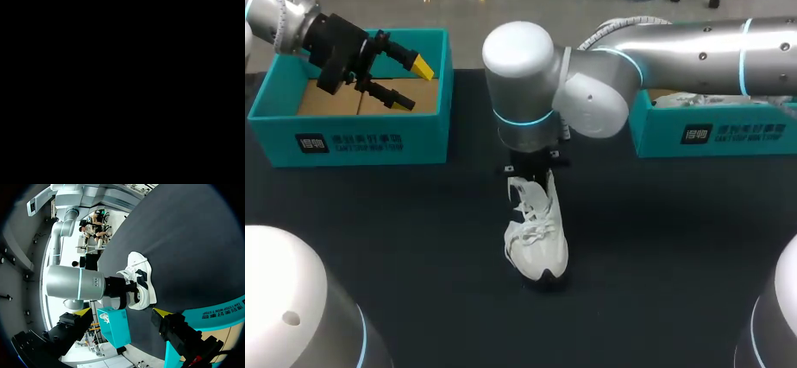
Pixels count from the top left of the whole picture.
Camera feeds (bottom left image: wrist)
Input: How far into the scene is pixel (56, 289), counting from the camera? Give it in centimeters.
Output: I'd say 16.7 centimeters.
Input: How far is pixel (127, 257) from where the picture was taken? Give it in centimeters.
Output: Approximately 53.8 centimeters.
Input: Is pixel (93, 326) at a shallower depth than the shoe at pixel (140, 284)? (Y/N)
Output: N
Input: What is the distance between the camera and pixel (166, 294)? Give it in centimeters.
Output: 30.3 centimeters from the camera.
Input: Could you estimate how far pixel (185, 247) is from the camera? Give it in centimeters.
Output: About 22.3 centimeters from the camera.
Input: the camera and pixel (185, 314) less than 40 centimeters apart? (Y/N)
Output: Y
